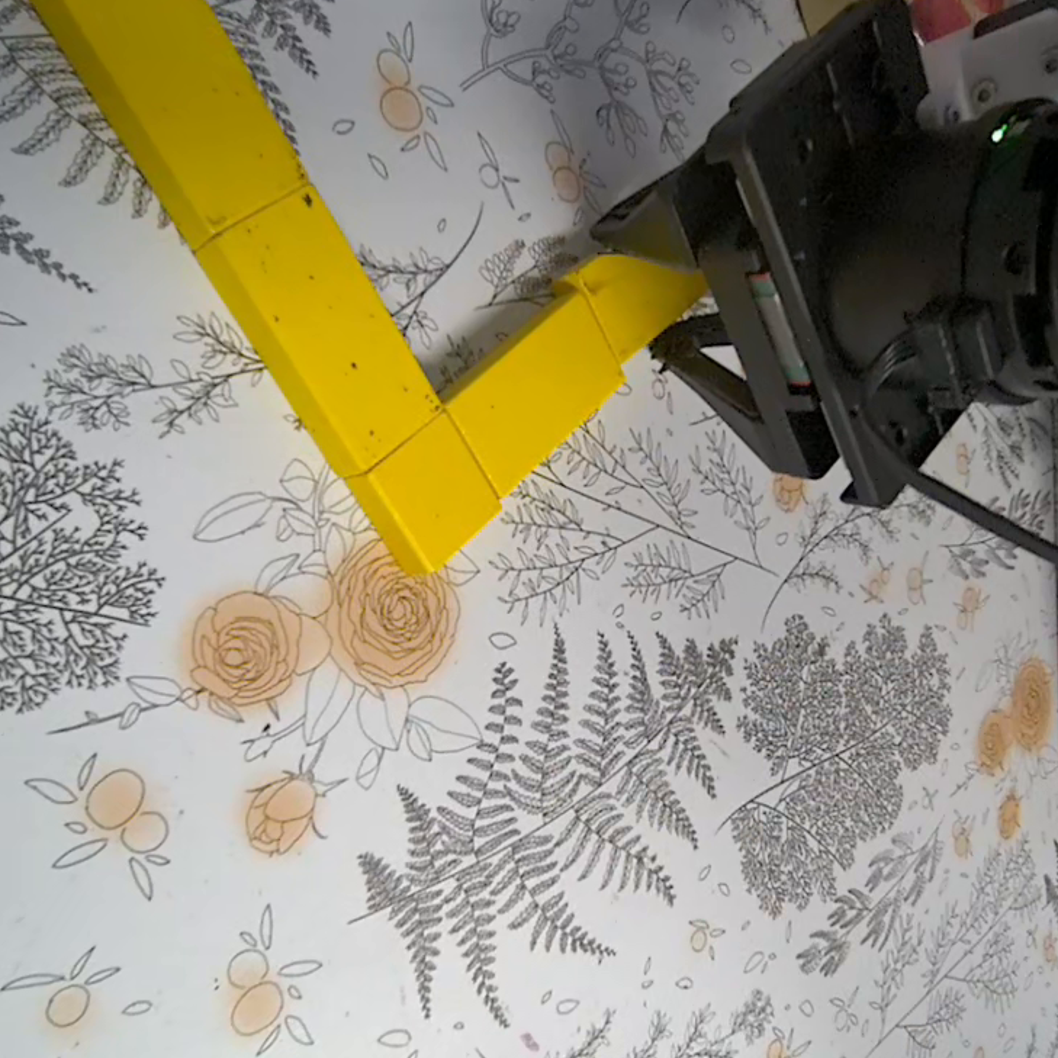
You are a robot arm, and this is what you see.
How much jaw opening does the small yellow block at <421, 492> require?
About 33 mm.
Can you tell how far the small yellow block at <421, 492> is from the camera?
It's about 256 mm away.
